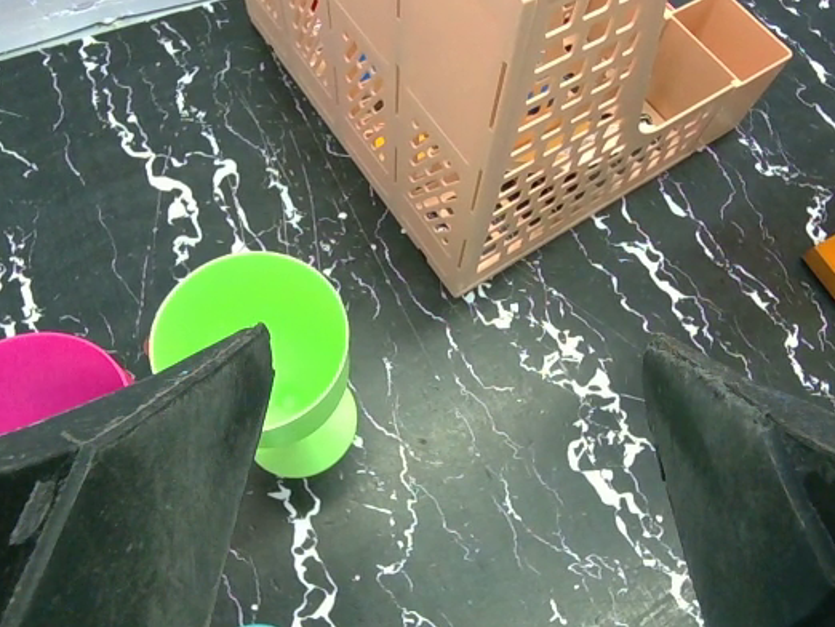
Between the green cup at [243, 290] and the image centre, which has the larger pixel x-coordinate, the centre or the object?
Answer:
the centre
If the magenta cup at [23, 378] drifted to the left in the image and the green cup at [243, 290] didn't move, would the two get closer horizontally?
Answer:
no
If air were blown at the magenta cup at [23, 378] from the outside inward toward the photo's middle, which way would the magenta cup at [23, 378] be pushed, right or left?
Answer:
right
